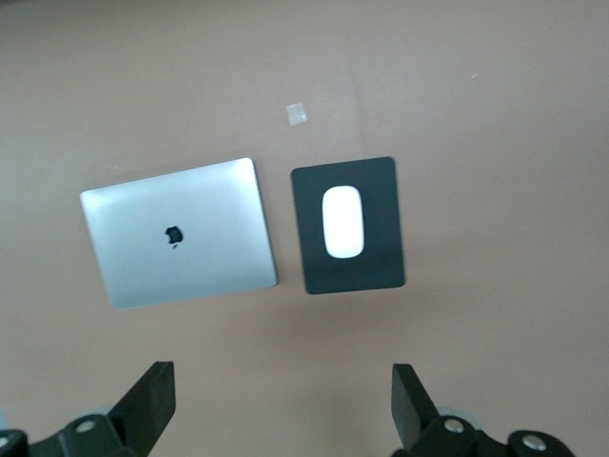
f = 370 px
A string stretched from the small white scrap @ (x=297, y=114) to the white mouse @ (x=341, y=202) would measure 15.1cm.
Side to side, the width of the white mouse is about 6.3cm.
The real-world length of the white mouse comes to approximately 11.5cm.
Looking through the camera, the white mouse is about 58.0cm away.
